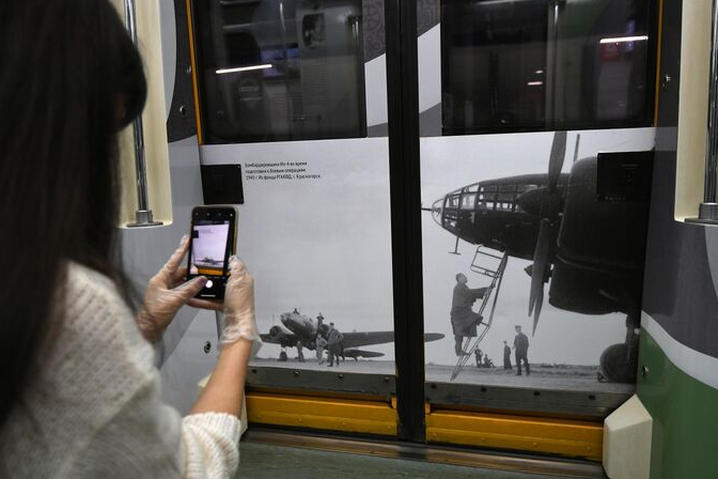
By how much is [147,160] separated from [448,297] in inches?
48.2

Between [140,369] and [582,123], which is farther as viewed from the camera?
[582,123]

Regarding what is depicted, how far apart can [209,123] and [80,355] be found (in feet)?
6.52

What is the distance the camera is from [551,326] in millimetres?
2116

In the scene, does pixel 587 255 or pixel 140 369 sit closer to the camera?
pixel 140 369

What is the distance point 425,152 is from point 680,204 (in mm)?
936

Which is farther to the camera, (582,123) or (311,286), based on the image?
(311,286)

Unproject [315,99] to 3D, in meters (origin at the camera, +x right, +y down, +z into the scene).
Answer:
(-0.18, -0.57, 2.25)

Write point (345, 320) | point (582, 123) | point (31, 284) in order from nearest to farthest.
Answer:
1. point (31, 284)
2. point (582, 123)
3. point (345, 320)

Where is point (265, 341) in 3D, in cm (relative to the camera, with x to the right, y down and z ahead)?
(-42, 46, 250)

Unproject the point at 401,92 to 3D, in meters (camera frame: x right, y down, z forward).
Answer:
(0.16, -0.56, 2.10)

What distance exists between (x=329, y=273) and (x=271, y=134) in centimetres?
64

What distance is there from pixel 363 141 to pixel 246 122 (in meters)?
0.55

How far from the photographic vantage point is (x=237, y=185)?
94.1 inches

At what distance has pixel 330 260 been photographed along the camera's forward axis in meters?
2.33

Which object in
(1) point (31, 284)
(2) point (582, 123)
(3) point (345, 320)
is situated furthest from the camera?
(3) point (345, 320)

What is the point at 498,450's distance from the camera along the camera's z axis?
2250 millimetres

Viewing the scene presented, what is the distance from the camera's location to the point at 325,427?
8.07ft

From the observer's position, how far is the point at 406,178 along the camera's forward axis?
216cm

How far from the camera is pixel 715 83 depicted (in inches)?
50.7

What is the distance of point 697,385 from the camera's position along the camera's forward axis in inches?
59.7

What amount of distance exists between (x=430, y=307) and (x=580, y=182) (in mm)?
751

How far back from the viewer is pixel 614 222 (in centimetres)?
199
